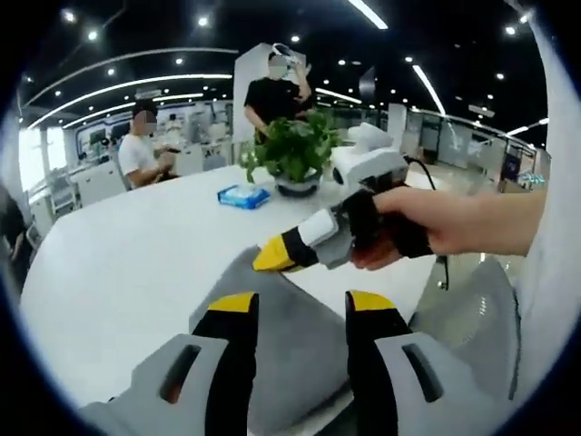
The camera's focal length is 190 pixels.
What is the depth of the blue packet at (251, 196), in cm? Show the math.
Actual span ≈ 19.0 cm
Edges: (217, 196), (270, 196)
Apparent span = 270 - 217 = 53 px
Depth = focal length * actual span / apparent span = 190 * 19.0 / 53 = 68.1 cm
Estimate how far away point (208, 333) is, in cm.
6.5
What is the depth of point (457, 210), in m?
0.118
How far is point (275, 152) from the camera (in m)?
0.633
